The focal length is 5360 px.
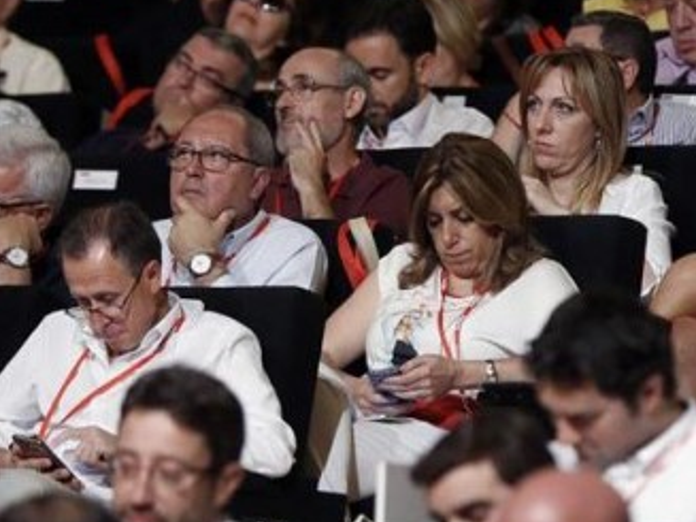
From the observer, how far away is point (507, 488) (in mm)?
7949

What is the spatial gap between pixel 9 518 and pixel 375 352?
10.7ft

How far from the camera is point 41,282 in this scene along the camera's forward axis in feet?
38.9

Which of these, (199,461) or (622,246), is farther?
(622,246)

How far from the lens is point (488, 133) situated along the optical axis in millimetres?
12714

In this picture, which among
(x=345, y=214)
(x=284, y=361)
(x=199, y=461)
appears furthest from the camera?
(x=345, y=214)

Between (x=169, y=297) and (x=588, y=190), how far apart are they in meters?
1.40

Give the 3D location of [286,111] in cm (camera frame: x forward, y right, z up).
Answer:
(1235, -14, 34)

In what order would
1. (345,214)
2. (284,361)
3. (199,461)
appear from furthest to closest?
(345,214)
(284,361)
(199,461)

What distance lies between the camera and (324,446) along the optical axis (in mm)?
10492

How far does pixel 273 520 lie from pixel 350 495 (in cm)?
68

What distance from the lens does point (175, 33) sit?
14684 mm

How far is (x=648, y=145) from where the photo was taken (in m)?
11.8

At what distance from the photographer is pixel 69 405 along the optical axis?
10350 millimetres

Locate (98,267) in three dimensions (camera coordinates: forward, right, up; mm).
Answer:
(10155, -471, -12)

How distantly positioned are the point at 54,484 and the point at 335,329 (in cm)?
134

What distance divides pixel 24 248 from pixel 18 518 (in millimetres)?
4265

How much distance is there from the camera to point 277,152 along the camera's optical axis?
12626mm

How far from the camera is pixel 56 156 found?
12.2m

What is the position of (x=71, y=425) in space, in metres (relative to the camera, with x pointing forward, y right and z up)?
(10.33, -0.53, -0.32)

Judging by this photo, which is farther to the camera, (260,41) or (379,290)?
(260,41)

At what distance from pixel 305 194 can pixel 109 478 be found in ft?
6.99

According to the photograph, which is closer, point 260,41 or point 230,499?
point 230,499
